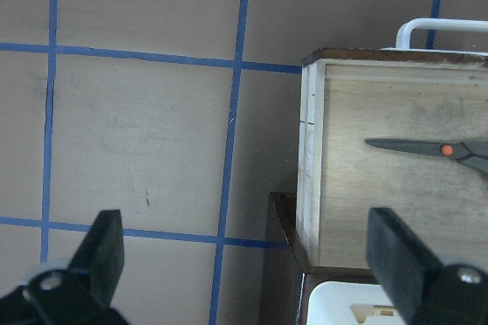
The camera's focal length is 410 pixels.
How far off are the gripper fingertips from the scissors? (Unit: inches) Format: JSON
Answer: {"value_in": 13.6}
